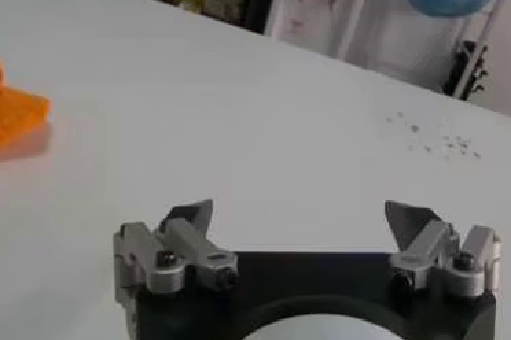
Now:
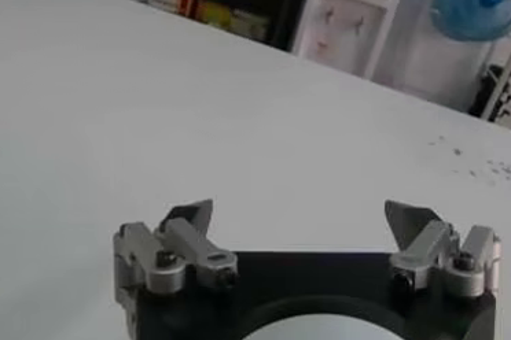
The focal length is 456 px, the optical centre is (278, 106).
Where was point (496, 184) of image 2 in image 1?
[453, 159]
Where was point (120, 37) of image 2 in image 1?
[72, 18]
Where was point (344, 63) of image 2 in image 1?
[318, 41]
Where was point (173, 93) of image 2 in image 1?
[125, 75]
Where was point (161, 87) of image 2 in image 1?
[112, 68]
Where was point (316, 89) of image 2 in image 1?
[277, 68]
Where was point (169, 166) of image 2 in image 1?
[113, 149]
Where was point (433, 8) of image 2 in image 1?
out of view
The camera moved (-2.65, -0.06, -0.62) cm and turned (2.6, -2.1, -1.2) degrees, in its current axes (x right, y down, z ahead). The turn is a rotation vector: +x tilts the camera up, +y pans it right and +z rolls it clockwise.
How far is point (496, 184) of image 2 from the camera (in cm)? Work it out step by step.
In image 1: (453, 159)
Lens distortion: small
Corrected for the turn = (453, 159) rotated by (-2.6, 2.1, 1.2) degrees = (472, 185)
Shift in x = 472 - 496 = -24 px
Pixels from centre = 472 - 278 = 194 px
Depth = (focal length * move right - pixels from centre * move ahead) / shift = (456 * (-2.65) - 194 * (-0.62)) / (-24) = (-1208.4 - (-120.28)) / (-24) = -1088.12 / (-24) = 45.3 cm
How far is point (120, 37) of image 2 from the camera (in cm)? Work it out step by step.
In image 1: (72, 18)
Lens distortion: small
Corrected for the turn = (72, 18) rotated by (-2.6, 2.1, 1.2) degrees = (95, 36)
Shift in x = 95 - 120 = -25 px
Pixels from centre = 95 - 278 = -183 px
Depth = (focal length * move right - pixels from centre * move ahead) / shift = (456 * (-2.65) - (-183) * (-0.62)) / (-25) = (-1208.4 - 113.46) / (-25) = -1321.86 / (-25) = 52.9 cm
